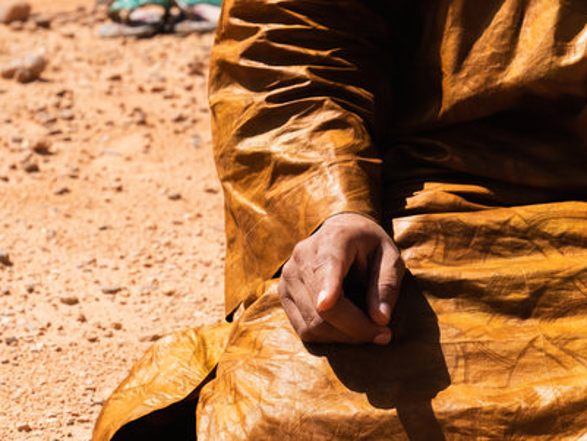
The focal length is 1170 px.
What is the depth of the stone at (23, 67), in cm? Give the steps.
Edge pixels: (1, 77), (47, 60)
True span ≈ 22.5 cm
Apparent span = sqrt((47 - 1)^2 + (77 - 60)^2) = 49 px
Depth = focal length * true span / apparent span = 1170 * 22.5 / 49 = 537.2 cm
